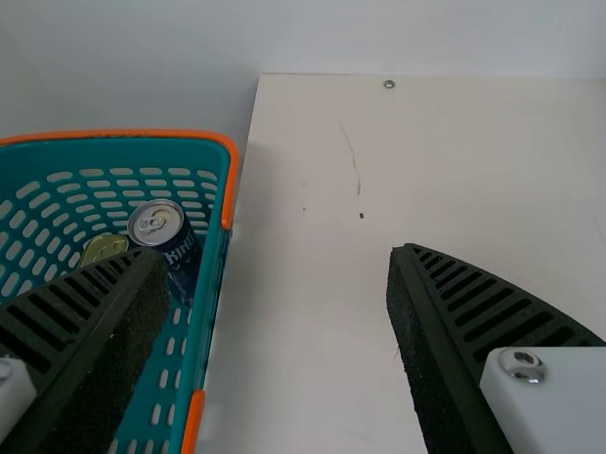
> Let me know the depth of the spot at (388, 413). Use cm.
29.0 centimeters
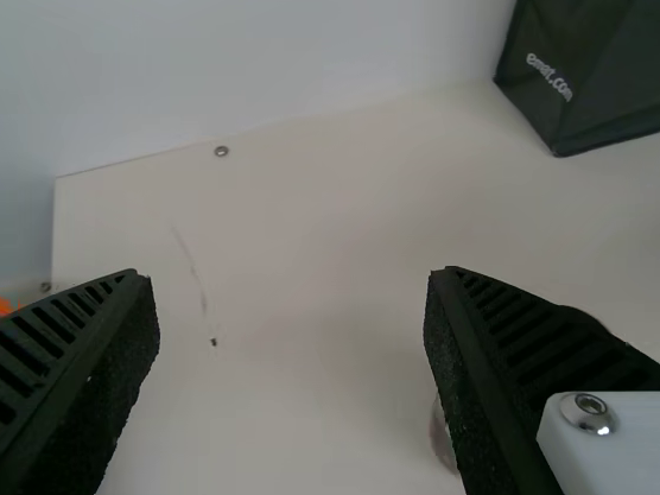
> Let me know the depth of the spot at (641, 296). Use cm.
37.7 centimeters
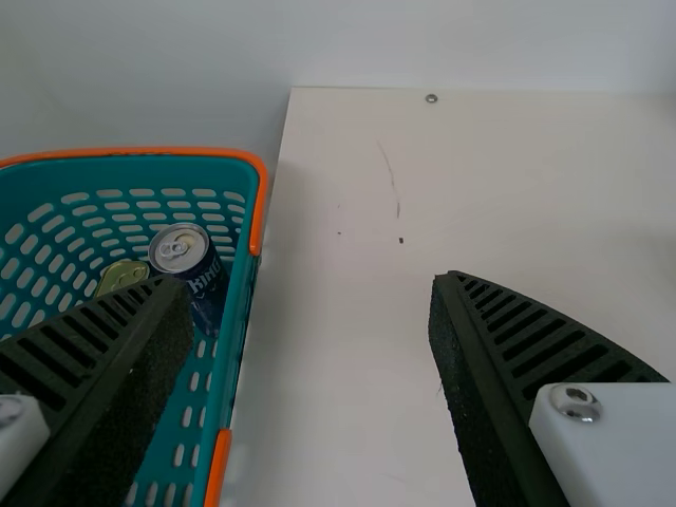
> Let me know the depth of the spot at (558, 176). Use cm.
42.1 centimeters
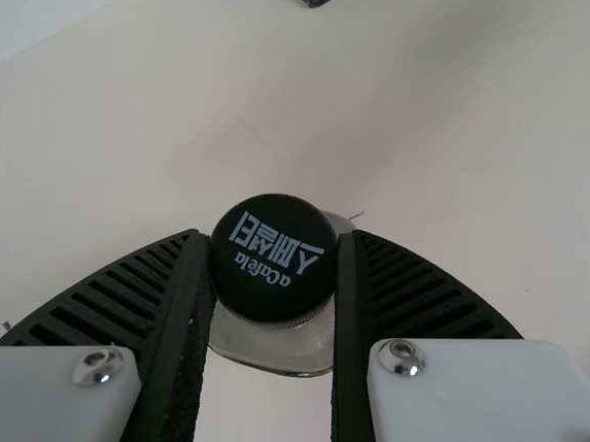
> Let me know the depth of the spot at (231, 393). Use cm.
27.2 centimeters
